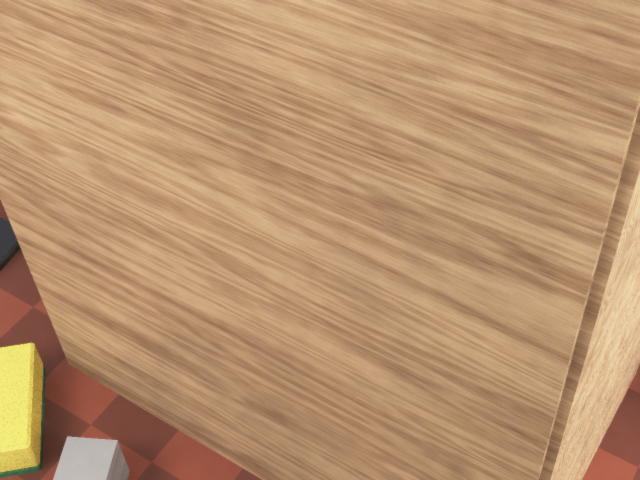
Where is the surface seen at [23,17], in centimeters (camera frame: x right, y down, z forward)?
(-13.2, -9.9, 41.7)

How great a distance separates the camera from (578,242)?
1.029 feet

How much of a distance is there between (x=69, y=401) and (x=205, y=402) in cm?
13.4

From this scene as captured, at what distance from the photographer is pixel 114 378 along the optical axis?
2.150ft

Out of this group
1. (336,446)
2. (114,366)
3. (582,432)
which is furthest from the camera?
(114,366)

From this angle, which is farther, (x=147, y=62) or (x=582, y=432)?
(x=582, y=432)

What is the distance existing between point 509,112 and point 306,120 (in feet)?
0.29

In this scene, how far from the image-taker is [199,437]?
2.088 feet

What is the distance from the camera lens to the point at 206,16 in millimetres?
346

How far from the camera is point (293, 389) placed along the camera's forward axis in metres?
0.51

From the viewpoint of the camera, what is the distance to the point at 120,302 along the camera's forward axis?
563mm

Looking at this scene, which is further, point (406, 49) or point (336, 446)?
point (336, 446)

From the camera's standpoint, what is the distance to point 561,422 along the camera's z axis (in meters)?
0.39

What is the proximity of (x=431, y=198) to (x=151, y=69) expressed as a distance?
0.434 feet

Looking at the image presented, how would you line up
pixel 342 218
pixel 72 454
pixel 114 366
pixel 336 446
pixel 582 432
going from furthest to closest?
pixel 114 366 > pixel 72 454 > pixel 336 446 > pixel 582 432 > pixel 342 218

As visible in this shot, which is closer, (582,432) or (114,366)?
(582,432)

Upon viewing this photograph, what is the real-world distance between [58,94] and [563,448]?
28.6 cm

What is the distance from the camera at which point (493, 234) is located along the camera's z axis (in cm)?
33.5

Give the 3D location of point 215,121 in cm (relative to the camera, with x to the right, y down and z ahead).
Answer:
(-4.3, -4.9, 38.6)

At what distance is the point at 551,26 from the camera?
0.26 meters

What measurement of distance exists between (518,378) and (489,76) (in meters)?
0.15

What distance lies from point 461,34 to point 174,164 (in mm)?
181

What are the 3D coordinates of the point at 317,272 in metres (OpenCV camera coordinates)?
(-0.001, 0.015, 0.417)
